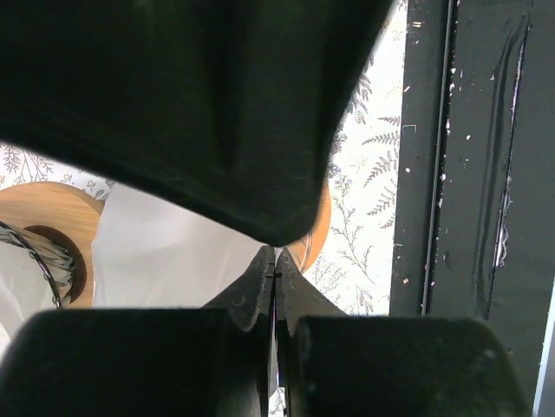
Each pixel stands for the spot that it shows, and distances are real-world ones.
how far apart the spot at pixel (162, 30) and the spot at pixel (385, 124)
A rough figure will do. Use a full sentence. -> The 3D distance between the spot at pixel (162, 30) and the spot at pixel (385, 124) comes to 13in.
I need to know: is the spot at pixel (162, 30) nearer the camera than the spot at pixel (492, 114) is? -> yes
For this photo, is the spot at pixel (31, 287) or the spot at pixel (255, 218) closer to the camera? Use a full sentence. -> Of the spot at pixel (255, 218) and the spot at pixel (31, 287), the one nearer the lens is the spot at pixel (255, 218).
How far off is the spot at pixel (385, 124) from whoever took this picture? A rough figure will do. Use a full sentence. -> The distance between the camera and the spot at pixel (385, 124) comes out to 13in.
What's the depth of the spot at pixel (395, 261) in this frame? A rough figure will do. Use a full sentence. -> The range from the camera to the spot at pixel (395, 261) is 14in.
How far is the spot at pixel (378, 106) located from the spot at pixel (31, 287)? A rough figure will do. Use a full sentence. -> The actual distance between the spot at pixel (378, 106) and the spot at pixel (31, 287) is close to 12in.
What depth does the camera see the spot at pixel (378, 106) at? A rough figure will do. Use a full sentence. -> The spot at pixel (378, 106) lies at roughly 13in from the camera.
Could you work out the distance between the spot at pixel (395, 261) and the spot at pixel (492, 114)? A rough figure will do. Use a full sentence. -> Measured point to point, the spot at pixel (395, 261) and the spot at pixel (492, 114) are 7in apart.
